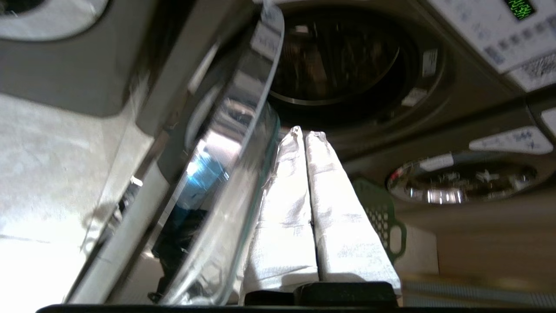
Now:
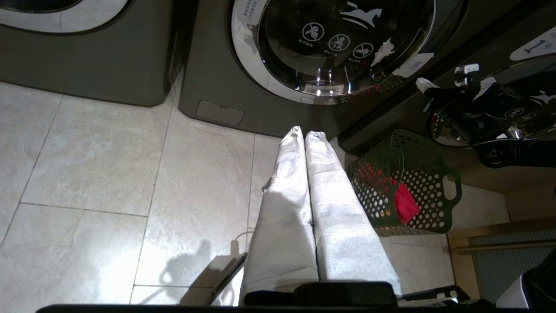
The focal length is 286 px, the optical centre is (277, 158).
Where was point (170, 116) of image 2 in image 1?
[125, 131]
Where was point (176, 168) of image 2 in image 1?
[123, 191]
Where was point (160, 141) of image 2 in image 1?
[109, 159]
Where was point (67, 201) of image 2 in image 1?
out of view
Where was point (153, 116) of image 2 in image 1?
[104, 129]
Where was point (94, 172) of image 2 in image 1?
[20, 190]
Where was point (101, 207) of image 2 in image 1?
[23, 234]
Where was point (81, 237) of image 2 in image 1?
out of view
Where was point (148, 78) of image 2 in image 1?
[103, 97]
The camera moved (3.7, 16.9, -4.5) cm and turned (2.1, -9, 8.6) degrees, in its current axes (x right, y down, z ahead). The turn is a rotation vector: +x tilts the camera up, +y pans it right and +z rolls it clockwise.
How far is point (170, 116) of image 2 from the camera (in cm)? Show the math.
In image 1: (125, 131)
Lens distortion: small
Without the rotation = (125, 131) rotated by (-2.1, 9, -8.6) degrees = (177, 161)
Shift in y = 161 - 116 = 45 px
Pixels from centre = 161 - 158 = 3 px
Depth = (focal length * move down - pixels from centre * move ahead) / shift = (286 * 16.9 - 3 * (-4.5)) / 45 = (4833.4 - (-13.5)) / 45 = 4846.9 / 45 = 107.7 cm
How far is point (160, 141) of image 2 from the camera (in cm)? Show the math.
In image 1: (109, 159)
Lens distortion: small
Without the rotation = (109, 159) rotated by (-2.1, 9, -8.6) degrees = (167, 189)
Shift in y = 189 - 141 = 48 px
Pixels from centre = 189 - 158 = 31 px
Depth = (focal length * move down - pixels from centre * move ahead) / shift = (286 * 16.9 - 31 * (-4.5)) / 48 = (4833.4 - (-139.5)) / 48 = 4972.9 / 48 = 103.6 cm
